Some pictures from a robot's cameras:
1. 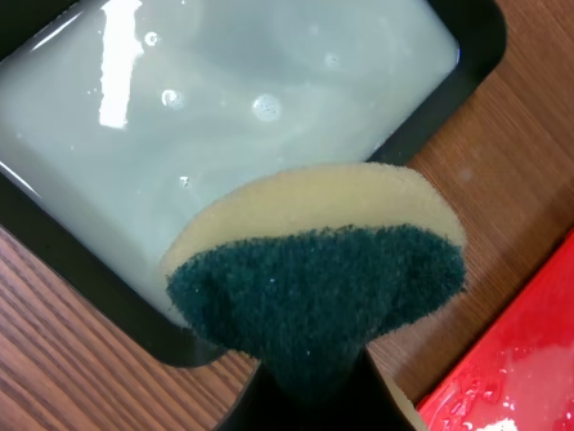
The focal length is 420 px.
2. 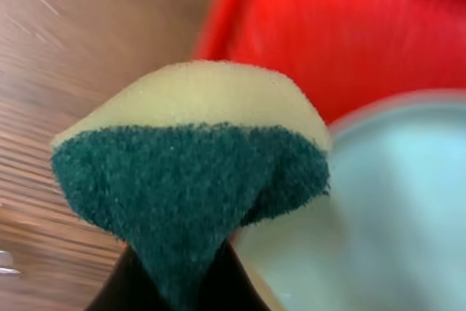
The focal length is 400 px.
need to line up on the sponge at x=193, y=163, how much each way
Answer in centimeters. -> 0.3 cm to the right and 3.4 cm up
